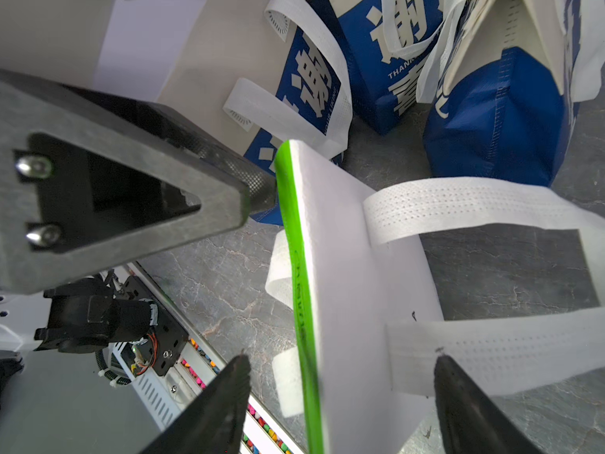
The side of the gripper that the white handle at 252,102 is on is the left.
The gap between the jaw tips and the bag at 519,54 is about 229 mm.
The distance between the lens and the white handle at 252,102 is 204 mm.
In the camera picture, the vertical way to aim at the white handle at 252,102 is up.
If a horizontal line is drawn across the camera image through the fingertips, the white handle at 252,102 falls above it.
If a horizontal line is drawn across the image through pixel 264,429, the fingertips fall above it.
